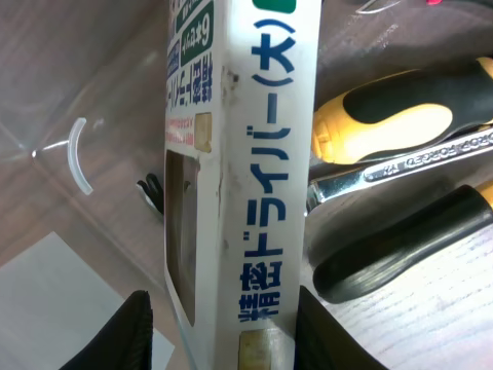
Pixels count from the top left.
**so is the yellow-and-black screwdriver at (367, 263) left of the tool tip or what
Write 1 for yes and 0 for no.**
0

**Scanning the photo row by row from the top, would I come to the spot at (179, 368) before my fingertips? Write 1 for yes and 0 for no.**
0

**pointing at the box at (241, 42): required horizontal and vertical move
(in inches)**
0.1 to the right / 2.7 up

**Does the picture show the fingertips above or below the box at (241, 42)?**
below

